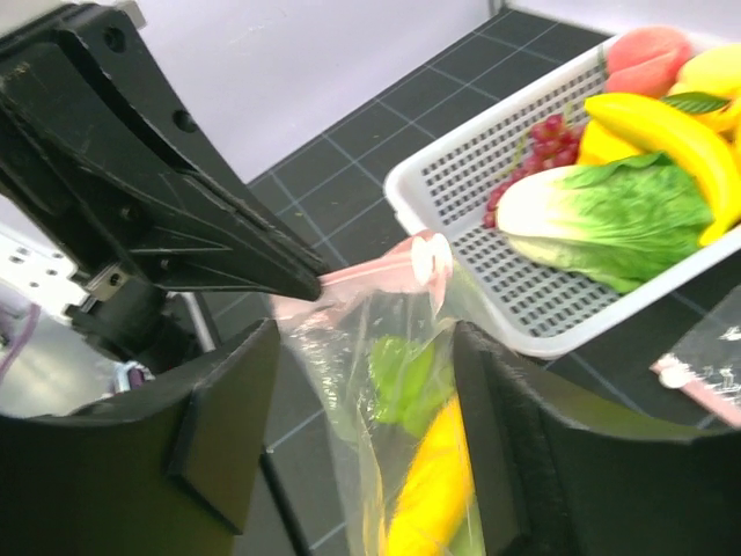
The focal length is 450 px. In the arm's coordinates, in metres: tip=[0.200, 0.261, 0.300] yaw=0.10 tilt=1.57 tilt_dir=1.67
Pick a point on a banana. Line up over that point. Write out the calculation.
Banana: pixel (642, 121)
Spot straight below the gripper: (449, 463)
Offset right in the picture: about 0.191 m
Offset up in the picture: about 0.264 m
Picture right, in the arm's axes = (cos(yaw), sin(yaw)) = (cos(0.10), sin(0.10)) = (0.995, 0.100)
Picture up, in the arm's axes = (-sin(yaw), cos(yaw)) = (-0.100, 0.995)
Move = offset right * picture right + offset up * picture up = 0.191 * (0.995, 0.100) + 0.264 * (-0.100, 0.995) = (0.164, 0.282) m
New position = tip + move = (0.200, 0.261) + (0.164, 0.282) = (0.364, 0.543) m
Length of the move = sqrt(0.164^2 + 0.282^2) = 0.326 m
Lined up before moving (within 0.02 m)? 0.326 >= 0.02, so no
